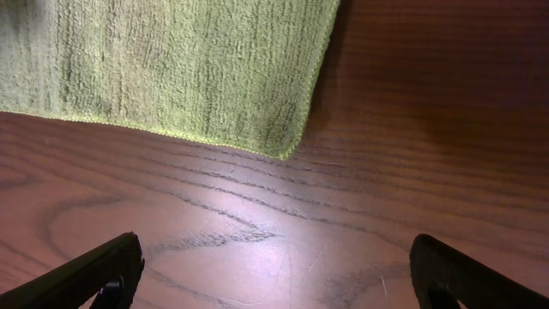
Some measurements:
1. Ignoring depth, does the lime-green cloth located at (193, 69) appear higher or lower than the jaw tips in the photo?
Higher.
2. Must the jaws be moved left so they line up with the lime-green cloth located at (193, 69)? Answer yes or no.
Yes.
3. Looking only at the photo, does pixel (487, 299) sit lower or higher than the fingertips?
Lower.
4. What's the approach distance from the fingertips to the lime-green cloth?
0.094 meters.
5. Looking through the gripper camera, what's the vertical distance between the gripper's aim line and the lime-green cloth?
Up: 0.048 meters.
